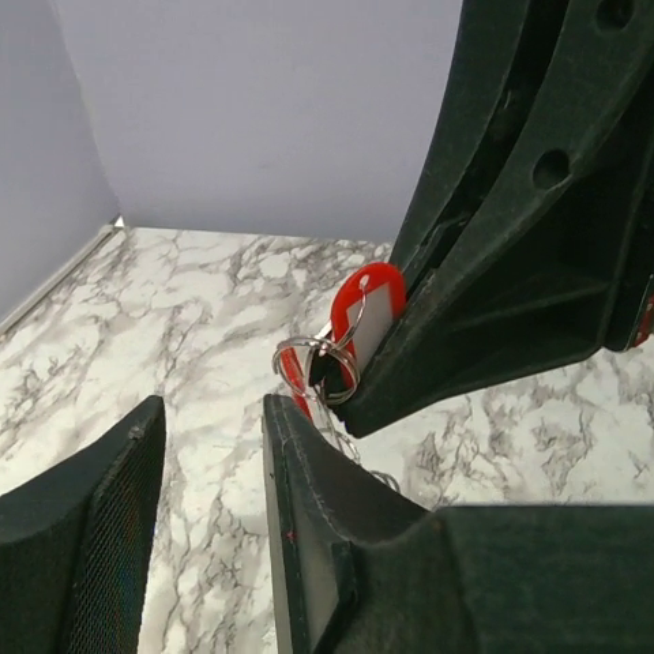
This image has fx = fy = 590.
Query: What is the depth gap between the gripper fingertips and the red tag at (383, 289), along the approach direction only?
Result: Approximately 2.2 centimeters.
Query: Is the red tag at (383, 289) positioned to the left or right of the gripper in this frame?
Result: Right.
